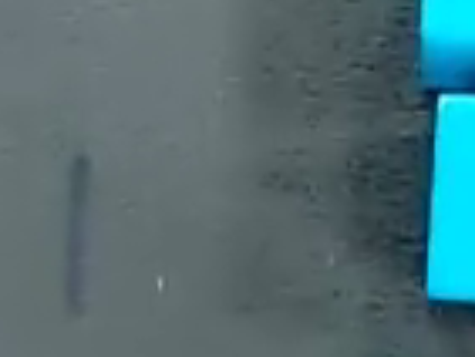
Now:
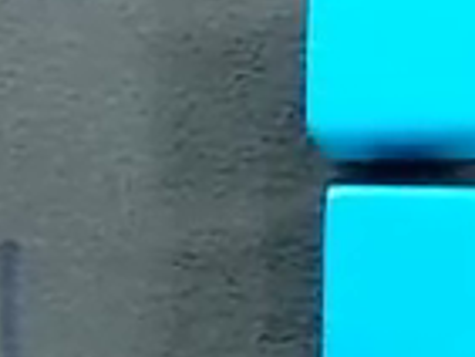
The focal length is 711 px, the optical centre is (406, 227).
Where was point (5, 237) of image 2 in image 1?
[76, 153]
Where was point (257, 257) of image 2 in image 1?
[341, 178]
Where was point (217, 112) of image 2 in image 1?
[306, 39]
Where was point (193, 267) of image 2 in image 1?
[275, 187]
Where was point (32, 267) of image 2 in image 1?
[104, 185]
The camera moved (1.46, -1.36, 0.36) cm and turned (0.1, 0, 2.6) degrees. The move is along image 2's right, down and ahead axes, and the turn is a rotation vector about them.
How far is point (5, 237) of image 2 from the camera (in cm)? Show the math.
In image 1: (76, 153)
Lens distortion: too large to triangulate
Depth: about 12.9 cm
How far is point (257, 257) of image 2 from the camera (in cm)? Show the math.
In image 1: (341, 178)
Lens distortion: small
Without the rotation = (341, 178) rotated by (-0.1, 0, -2.6) degrees = (339, 182)
Disparity in x = 339 - 257 = 82 px
Pixels from centre = 339 - 406 = -67 px
Depth = (focal length * move right - pixels from centre * move ahead) / disparity = (711 * 1.46 - (-67) * 0.36) / 82 = (1038.06 - (-24.12)) / 82 = 1062.18 / 82 = 13.0 cm
